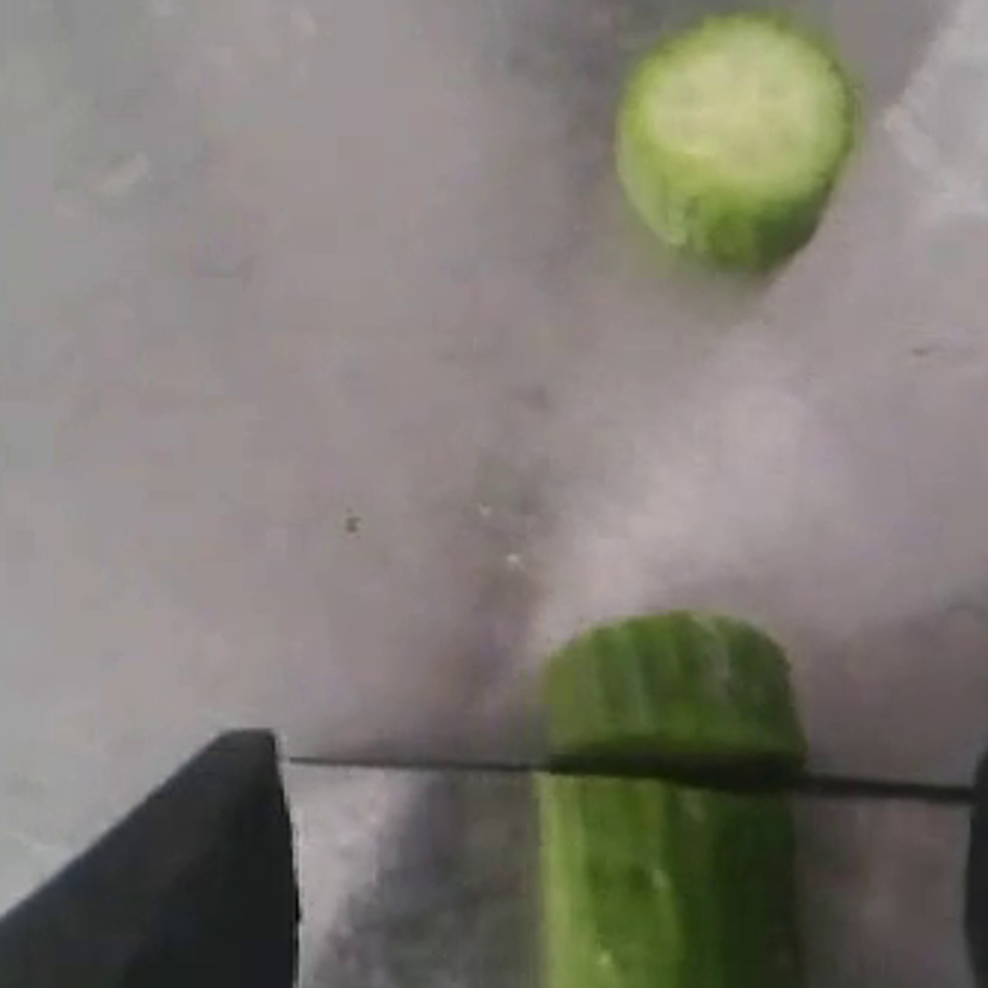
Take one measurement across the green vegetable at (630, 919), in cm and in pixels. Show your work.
Real size: about 2.3 cm
Endpoints: (541, 921), (793, 917)
Size in the image = sqrt((793 - 541)^2 + (921 - 917)^2) = 252 px
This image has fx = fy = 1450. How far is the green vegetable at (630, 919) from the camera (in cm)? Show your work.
Distance from the camera = focal length * real size / size in the image = 1450 * 2.3 / 252 = 13.2 cm
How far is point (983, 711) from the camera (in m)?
0.160
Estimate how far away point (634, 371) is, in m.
0.167
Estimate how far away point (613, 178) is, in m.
0.172
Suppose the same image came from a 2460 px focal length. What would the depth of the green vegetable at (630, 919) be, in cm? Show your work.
Distance from the camera = focal length * real size / size in the image = 2460 * 2.3 / 252 = 22.5 cm
